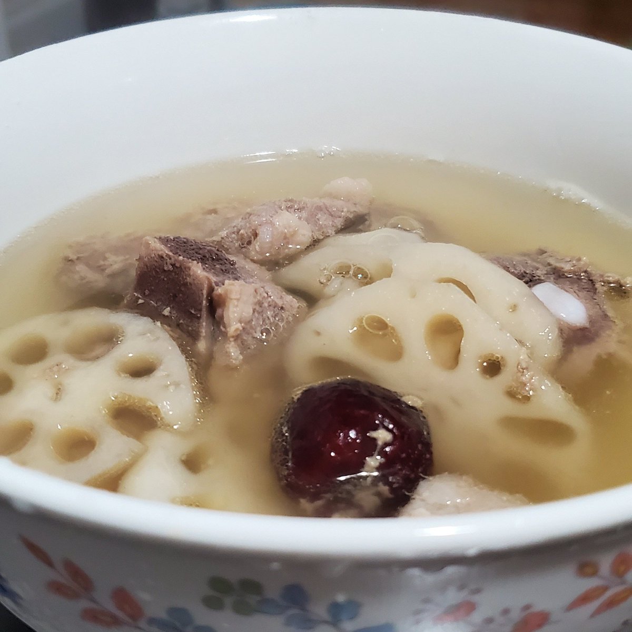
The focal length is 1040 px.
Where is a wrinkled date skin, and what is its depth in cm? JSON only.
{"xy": [351, 449], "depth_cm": 17.0}
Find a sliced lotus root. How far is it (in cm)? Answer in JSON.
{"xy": [451, 382], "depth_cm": 19.5}
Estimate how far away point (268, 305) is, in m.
0.213
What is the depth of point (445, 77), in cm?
26.3
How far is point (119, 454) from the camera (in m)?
0.180
